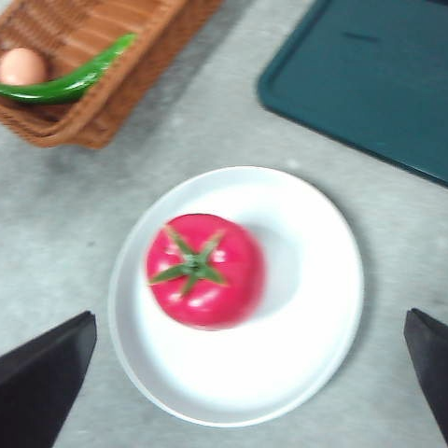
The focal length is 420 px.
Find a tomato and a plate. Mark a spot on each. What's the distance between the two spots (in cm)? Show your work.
Tomato: pixel (205, 271), depth ≈ 25.4 cm
Plate: pixel (316, 308), depth ≈ 28.8 cm
Difference across the image ≈ 7.8 cm
Depth difference = 28.8 − 25.4 = 3.4 cm
Total distance = √(difference across the image² + depth difference²) = √(7.8² + 3.4²) = 8.5 cm
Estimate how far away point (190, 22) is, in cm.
41.1
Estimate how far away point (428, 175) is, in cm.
30.1
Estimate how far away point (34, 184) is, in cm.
41.9
